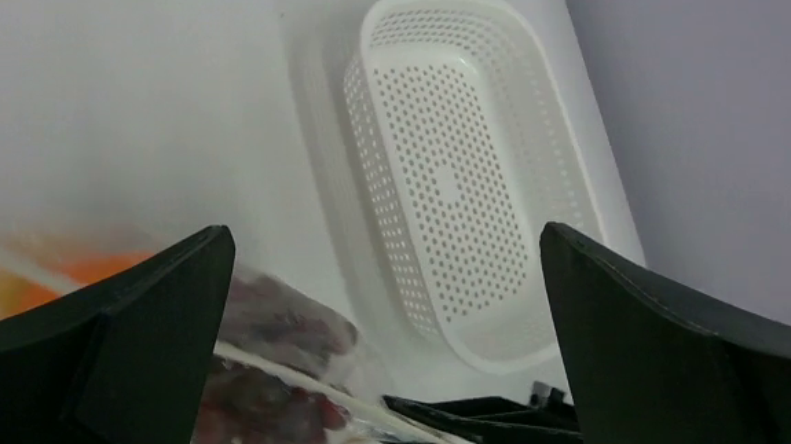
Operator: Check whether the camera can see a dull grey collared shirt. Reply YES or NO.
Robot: NO.
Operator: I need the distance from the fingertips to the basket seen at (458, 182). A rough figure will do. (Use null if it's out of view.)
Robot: ~17 inches.
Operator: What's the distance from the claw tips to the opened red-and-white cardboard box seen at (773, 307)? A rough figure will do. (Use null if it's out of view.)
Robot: null
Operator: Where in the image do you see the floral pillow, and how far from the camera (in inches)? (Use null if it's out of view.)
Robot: null
